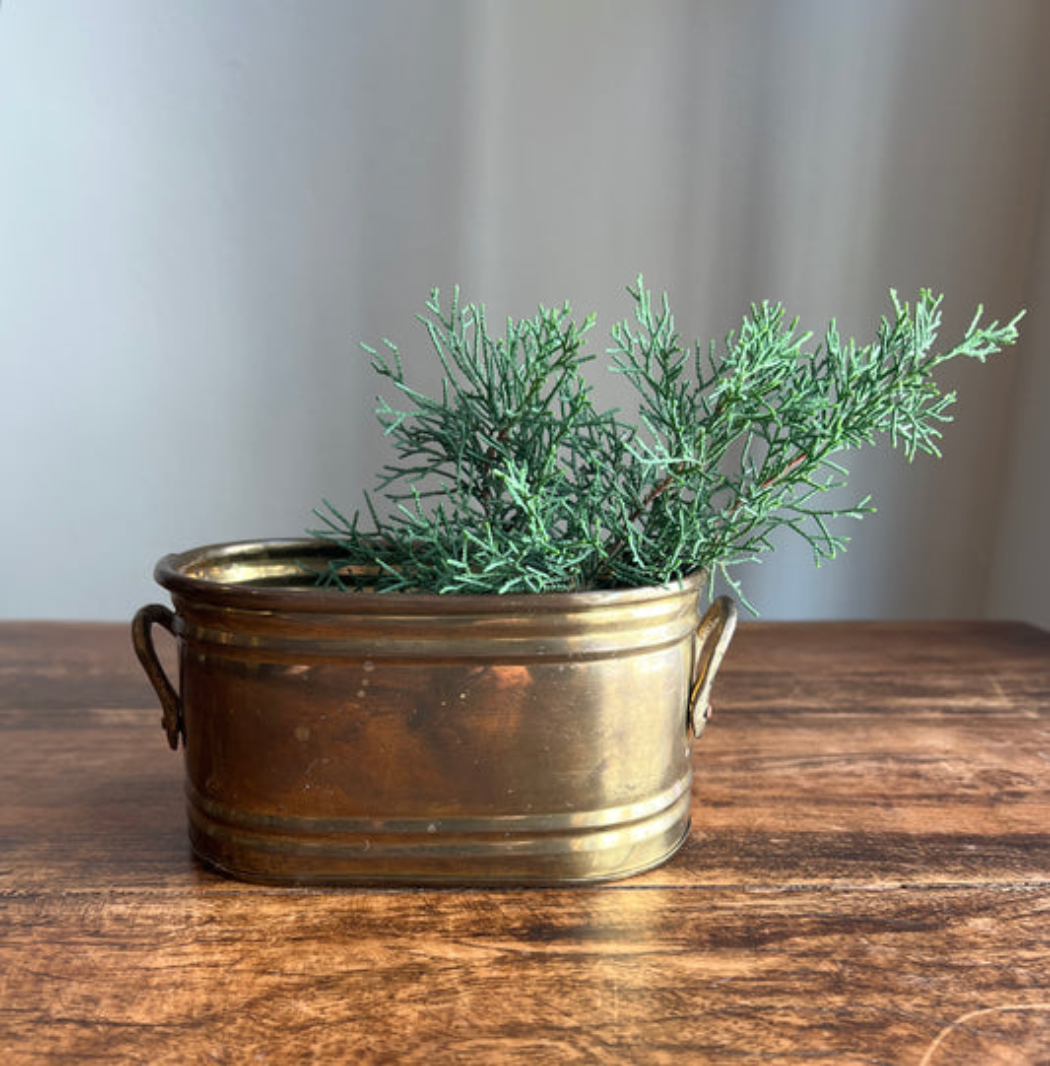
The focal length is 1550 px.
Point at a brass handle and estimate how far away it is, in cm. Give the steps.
Position in the image: (156, 668)
Endpoints: (146, 607), (176, 749)
Size in the image = √((176 − 146)² + (749 − 607)²) = 145 px
True size ≈ 5.1 cm
Depth = focal length × true size / size in the image = 1550 × 5.1 / 145 = 54.5 cm
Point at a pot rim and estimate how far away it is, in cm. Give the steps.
Position in the image: (363, 601)
Endpoints: (154, 570), (698, 590)
Size in the image = √((698 − 154)² + (590 − 570)²) = 544 px
True size ≈ 17.7 cm
Depth = focal length × true size / size in the image = 1550 × 17.7 / 544 = 50.4 cm
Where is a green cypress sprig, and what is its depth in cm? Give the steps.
Position in the image: (645, 473)
Endpoints: (320, 509), (1011, 343)
Size in the image = √((1011 − 320)² + (509 − 343)²) = 711 px
True size ≈ 24.3 cm
Depth = focal length × true size / size in the image = 1550 × 24.3 / 711 = 53.0 cm
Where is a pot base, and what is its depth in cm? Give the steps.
Position in the image: (440, 848)
Endpoints: (196, 852), (684, 840)
Size in the image = √((684 − 196)² + (852 − 840)²) = 488 px
True size ≈ 16.4 cm
Depth = focal length × true size / size in the image = 1550 × 16.4 / 488 = 52.1 cm
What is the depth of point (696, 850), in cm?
56.1
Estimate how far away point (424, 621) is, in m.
0.502
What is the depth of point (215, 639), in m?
0.514
